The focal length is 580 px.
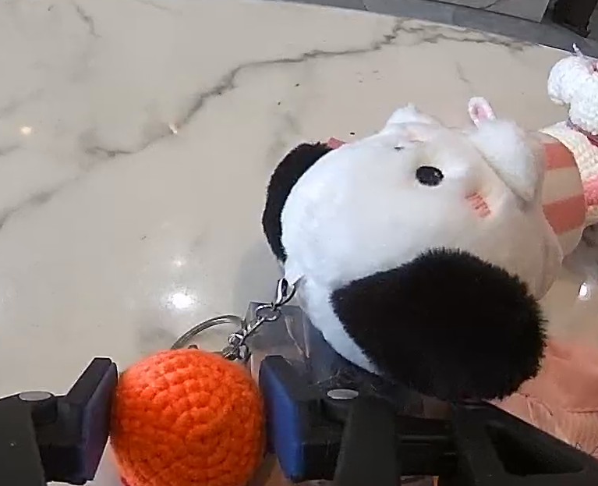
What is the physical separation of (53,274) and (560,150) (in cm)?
18.8

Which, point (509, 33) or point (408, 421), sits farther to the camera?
point (509, 33)

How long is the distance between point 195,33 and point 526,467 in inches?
12.47

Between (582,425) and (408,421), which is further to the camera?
(582,425)

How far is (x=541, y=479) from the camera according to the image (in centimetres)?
7.3

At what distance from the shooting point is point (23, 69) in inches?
11.22

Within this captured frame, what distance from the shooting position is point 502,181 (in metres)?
0.15

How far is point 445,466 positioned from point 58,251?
0.565 feet

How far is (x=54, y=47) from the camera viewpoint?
0.995 ft

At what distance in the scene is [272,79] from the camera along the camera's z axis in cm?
31.9

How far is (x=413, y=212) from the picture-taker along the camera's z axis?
0.14m

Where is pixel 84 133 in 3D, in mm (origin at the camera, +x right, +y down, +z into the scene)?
(-101, -52, 260)

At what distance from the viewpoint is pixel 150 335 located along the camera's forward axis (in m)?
0.20

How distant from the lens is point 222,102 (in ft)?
0.97

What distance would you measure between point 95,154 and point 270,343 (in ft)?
0.43

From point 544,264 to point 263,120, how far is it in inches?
6.87

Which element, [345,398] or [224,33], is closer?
[345,398]

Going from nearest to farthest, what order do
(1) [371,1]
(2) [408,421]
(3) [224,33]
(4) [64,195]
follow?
(2) [408,421] < (4) [64,195] < (3) [224,33] < (1) [371,1]

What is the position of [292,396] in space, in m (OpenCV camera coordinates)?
(-0.001, 0.031, 0.115)

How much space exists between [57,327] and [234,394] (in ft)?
0.31

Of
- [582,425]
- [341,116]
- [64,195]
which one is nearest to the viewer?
[582,425]

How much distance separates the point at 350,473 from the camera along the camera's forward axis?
0.08m

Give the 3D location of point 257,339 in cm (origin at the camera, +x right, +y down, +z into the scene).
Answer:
(-1.2, 3.0, 17.9)
